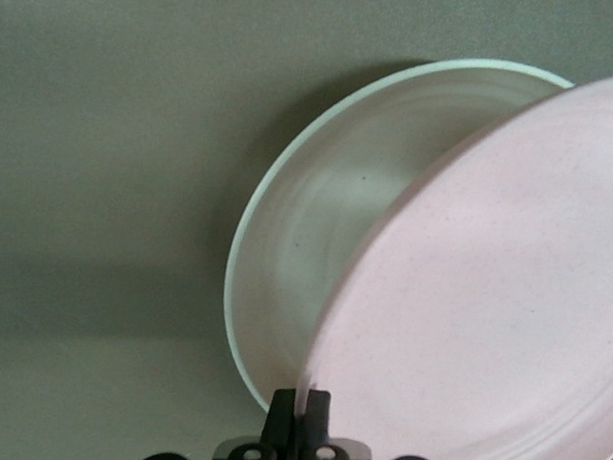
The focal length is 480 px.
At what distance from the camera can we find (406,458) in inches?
4.38

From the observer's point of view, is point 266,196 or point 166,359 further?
point 166,359

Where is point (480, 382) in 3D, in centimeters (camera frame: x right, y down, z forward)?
(6.9, 6.0, 18.5)

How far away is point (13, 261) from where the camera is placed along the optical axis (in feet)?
0.68

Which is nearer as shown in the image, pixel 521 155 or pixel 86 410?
pixel 521 155

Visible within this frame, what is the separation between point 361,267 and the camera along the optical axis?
0.443 feet

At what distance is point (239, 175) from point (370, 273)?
3.34 inches

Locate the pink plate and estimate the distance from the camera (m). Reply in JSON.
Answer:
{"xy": [537, 289], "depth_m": 0.171}

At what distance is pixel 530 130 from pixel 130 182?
0.15 metres

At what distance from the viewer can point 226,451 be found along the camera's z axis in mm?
127

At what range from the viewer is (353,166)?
0.21 metres

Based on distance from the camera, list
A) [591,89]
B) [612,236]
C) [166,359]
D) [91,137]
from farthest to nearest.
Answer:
[166,359], [91,137], [612,236], [591,89]

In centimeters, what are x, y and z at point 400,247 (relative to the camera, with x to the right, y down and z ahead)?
(2.9, 0.5, 14.6)

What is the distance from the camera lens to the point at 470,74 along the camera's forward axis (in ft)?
0.65

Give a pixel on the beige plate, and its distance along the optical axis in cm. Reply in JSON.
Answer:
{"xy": [327, 226], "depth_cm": 21.4}

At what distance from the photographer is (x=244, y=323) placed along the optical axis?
209 millimetres

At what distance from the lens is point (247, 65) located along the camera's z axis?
191mm

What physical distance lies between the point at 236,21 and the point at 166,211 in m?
0.08

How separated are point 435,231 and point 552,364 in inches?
3.62
